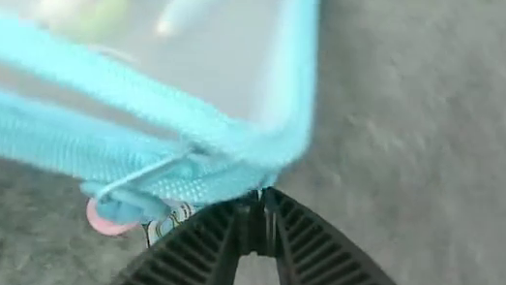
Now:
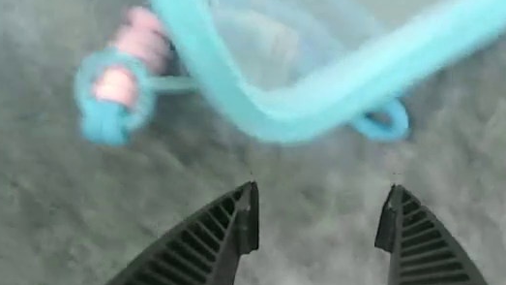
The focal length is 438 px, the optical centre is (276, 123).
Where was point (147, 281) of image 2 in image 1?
on the gripper
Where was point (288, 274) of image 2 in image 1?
[106, 248]
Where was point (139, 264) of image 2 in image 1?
on the gripper
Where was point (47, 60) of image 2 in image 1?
out of view
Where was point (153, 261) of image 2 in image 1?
on the gripper
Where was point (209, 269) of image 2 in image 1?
on the gripper
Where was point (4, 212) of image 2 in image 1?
out of view
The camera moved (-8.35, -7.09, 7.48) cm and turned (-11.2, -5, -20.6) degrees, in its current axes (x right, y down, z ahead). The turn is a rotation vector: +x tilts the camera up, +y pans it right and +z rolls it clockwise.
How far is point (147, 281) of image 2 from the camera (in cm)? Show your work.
Same point in image 1: it moves with the camera, so can't triangulate
Depth by eye ≈ 9.1 cm
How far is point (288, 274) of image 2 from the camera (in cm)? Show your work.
Same point in image 1: (106, 248)
Lens distortion: small
Without the rotation = (106, 248) rotated by (11.2, 5, 20.6) degrees = (135, 102)
Shift in y = 102 - 274 = -172 px
Pixels from centre = 102 - 123 = -21 px
Depth = (focal length * move down - pixels from centre * move ahead) / shift = (438 * (-7.09) - (-21) * 7.48) / (-172) = (-3105.42 - (-157.08)) / (-172) = -2948.34 / (-172) = 17.1 cm
